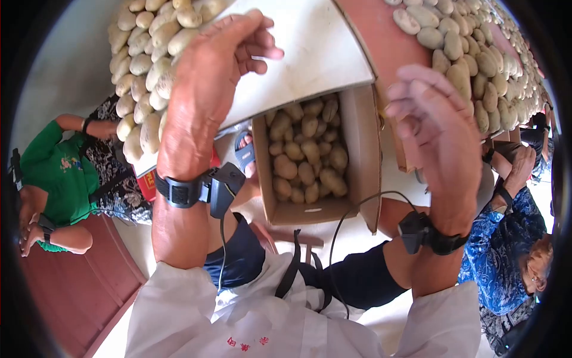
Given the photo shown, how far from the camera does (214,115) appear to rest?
0.15m

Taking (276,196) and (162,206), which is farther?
(276,196)

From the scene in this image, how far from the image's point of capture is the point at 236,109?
30.2cm

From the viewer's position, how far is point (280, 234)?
0.78 metres

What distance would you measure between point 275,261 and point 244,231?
12.1 cm

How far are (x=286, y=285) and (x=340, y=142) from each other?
1.568 ft

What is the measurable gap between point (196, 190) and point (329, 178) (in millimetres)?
437

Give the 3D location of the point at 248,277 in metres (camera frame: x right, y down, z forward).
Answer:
(-0.082, 0.207, 0.348)

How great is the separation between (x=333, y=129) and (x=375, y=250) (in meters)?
0.40

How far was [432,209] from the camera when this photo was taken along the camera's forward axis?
0.16m

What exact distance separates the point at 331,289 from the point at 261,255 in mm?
186

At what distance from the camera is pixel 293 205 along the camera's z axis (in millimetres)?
634

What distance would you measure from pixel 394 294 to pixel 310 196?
41.3 cm

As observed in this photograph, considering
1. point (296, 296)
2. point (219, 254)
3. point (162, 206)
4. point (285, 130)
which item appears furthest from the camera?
point (285, 130)

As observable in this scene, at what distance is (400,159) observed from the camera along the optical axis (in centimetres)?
30.8

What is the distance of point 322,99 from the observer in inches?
21.86

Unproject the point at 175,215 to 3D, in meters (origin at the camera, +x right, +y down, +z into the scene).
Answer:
(-0.130, 0.040, 0.184)

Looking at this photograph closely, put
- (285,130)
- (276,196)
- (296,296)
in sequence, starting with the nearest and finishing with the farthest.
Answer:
(296,296) → (285,130) → (276,196)

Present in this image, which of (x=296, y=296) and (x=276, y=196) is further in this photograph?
(x=276, y=196)

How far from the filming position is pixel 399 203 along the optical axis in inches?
15.23

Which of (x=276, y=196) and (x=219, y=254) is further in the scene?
(x=276, y=196)

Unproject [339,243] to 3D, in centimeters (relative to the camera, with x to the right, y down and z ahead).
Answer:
(24.2, 28.4, 78.3)

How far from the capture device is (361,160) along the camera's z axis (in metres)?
0.44
